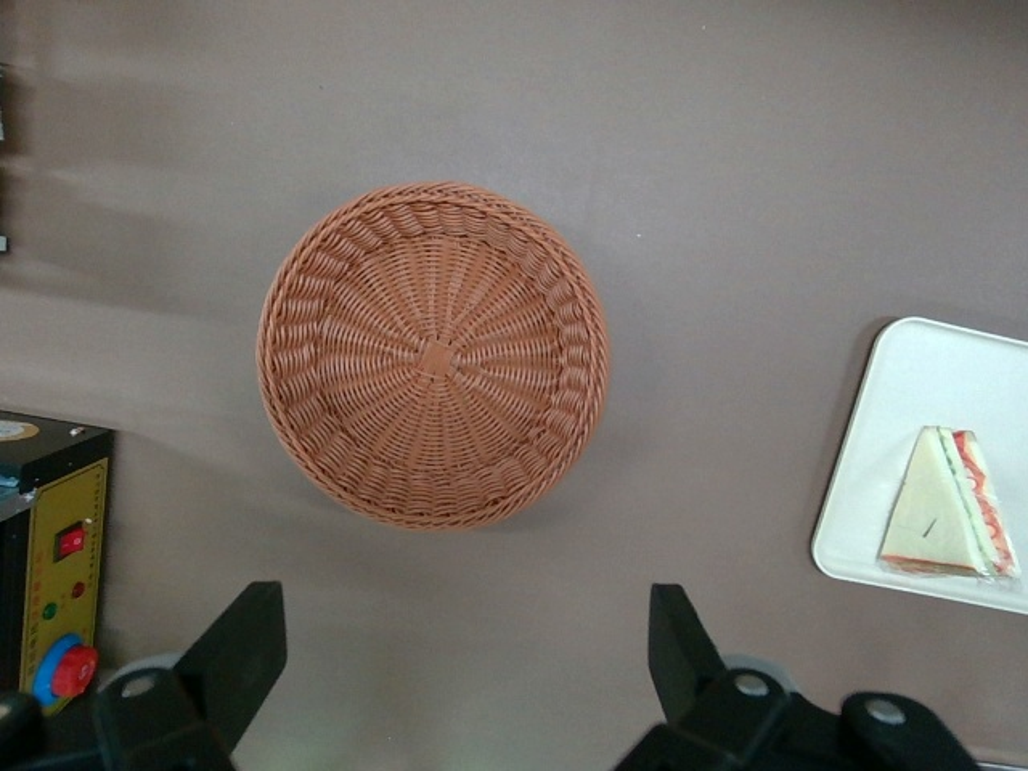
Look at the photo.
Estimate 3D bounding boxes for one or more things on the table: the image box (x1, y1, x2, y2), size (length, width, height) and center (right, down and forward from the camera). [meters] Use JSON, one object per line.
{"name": "round wicker basket", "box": [257, 183, 609, 530], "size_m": [0.284, 0.281, 0.054], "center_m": [-0.068, -0.023, 0.546]}

